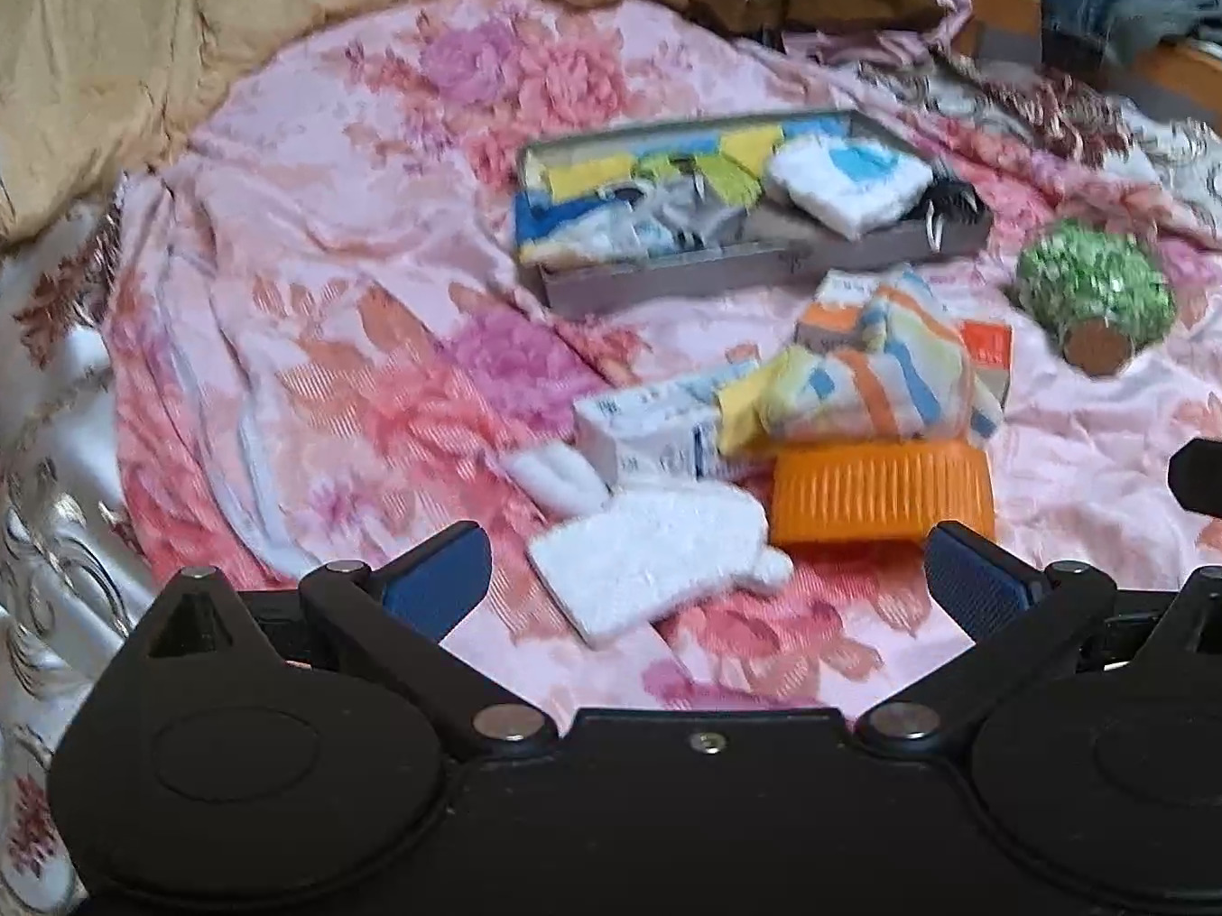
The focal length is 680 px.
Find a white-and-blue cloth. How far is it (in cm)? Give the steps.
Position in the image: (849, 180)
Endpoints: (785, 145), (907, 211)
Size in pixels = √((907 - 785)² + (211 - 145)²) = 139 px
Real size ≈ 9.8 cm
Distance = focal length × real size / size in pixels = 680 × 9.8 / 139 = 47.9 cm
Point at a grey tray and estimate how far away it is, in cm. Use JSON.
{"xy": [664, 283], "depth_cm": 44.1}
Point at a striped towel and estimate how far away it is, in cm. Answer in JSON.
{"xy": [867, 374], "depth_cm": 29.2}
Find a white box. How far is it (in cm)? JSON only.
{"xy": [646, 433], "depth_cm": 28.9}
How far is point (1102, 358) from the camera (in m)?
0.40
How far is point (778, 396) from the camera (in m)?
0.29
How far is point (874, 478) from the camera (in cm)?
26.6
